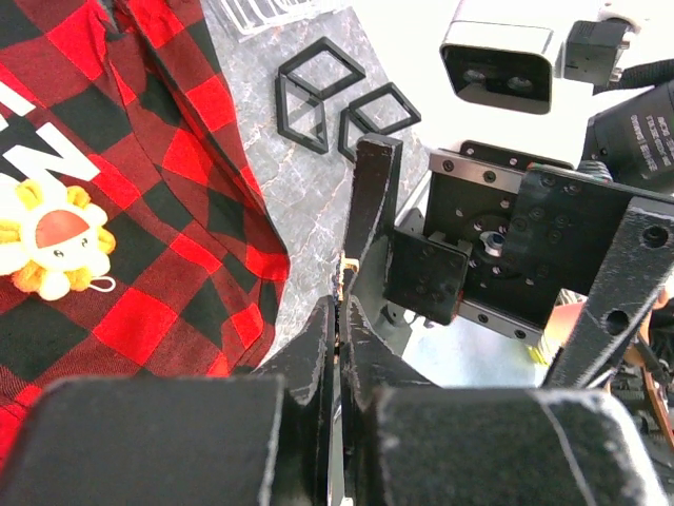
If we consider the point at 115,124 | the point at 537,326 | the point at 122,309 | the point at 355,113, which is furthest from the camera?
the point at 355,113

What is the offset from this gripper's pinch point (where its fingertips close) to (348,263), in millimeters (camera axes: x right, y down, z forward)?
(4, -15, 46)

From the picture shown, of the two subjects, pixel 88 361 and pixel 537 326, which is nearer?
pixel 537 326

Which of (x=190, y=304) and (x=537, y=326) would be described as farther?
(x=190, y=304)

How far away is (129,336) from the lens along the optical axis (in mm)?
249

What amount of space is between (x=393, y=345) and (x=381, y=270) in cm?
28.9

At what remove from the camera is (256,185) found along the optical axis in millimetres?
373

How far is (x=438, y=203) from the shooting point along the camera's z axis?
0.692 feet

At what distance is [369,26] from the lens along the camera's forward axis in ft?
2.215

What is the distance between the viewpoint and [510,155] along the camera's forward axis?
182 millimetres

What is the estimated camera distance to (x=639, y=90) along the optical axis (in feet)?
0.693

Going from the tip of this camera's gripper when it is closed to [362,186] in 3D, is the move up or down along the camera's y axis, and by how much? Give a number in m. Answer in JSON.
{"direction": "up", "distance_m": 0.051}

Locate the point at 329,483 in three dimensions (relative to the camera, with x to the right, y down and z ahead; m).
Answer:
(-0.002, 0.040, 0.072)

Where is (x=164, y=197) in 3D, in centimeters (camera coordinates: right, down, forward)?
(-13.1, -4.2, 30.3)

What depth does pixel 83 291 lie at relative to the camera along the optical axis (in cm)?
24.5

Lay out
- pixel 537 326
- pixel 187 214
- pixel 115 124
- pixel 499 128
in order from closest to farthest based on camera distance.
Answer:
pixel 499 128
pixel 537 326
pixel 115 124
pixel 187 214

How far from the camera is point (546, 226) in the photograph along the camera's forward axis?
0.571ft

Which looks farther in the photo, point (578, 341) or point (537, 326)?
point (537, 326)

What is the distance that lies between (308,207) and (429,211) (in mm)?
235

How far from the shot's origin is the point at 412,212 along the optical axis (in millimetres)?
602

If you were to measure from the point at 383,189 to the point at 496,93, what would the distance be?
6.2cm

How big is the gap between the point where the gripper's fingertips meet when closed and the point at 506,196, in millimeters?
101

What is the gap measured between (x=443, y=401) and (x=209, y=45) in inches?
14.94

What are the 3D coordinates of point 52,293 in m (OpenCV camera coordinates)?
(-0.159, 0.021, 0.222)

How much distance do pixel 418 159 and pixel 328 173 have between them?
0.267 m

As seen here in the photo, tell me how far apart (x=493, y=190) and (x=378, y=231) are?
5.7 cm

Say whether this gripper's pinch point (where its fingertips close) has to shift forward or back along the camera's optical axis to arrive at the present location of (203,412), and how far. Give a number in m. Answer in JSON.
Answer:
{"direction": "back", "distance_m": 0.117}
